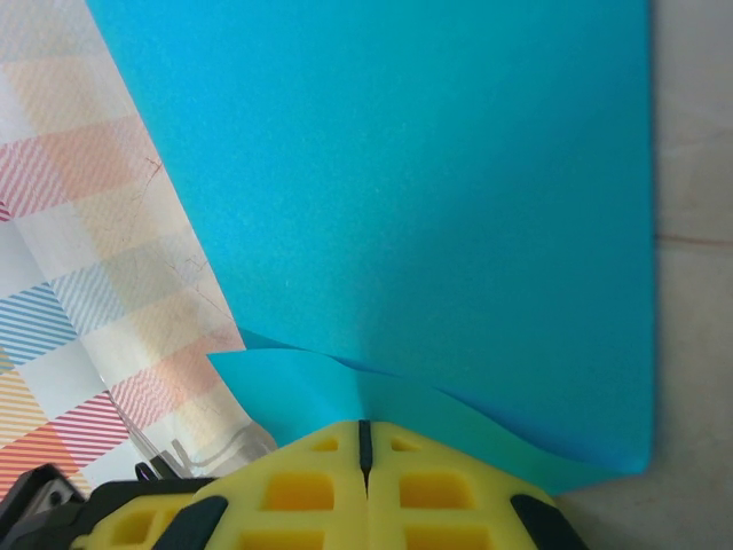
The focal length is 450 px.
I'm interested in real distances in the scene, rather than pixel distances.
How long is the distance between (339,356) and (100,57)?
0.099 m

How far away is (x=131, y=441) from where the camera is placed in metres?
0.672

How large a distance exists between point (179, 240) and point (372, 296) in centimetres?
8.1

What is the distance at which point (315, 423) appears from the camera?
0.114m

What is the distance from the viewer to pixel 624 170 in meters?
0.039

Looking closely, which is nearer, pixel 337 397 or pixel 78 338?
pixel 337 397

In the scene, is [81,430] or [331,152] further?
[81,430]

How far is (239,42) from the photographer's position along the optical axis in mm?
70

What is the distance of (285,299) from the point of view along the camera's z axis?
0.321 feet

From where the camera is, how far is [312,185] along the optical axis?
7.3 centimetres

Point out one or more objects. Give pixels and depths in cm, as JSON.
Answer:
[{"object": "paper plane", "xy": [412, 195], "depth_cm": 5.8}]

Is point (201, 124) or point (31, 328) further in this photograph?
point (31, 328)

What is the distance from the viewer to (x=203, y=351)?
0.546ft

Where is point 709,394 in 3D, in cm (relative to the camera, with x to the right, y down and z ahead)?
(3.3, 1.1, 4.2)

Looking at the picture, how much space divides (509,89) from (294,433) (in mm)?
106

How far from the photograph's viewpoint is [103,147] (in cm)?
14.6

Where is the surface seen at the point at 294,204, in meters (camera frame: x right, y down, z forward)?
(-0.012, -0.013, 0.079)
